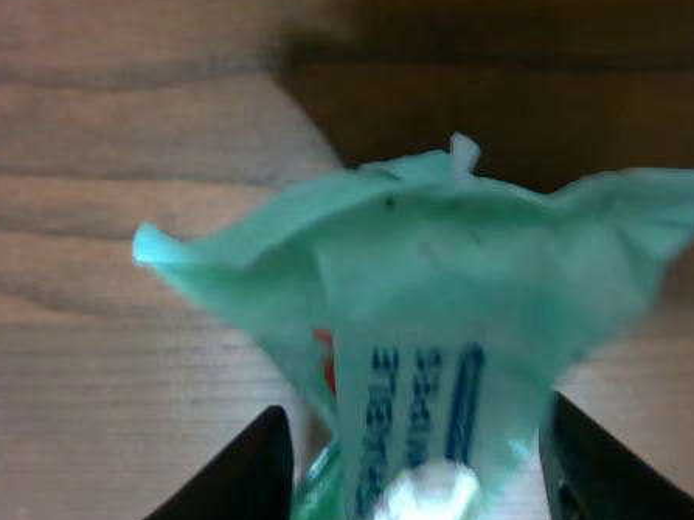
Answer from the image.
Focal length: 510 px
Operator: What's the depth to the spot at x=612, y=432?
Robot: 0.113 metres
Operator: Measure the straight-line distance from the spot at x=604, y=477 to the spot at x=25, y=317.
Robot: 0.132 metres
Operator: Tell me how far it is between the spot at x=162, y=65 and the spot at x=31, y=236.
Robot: 0.052 metres
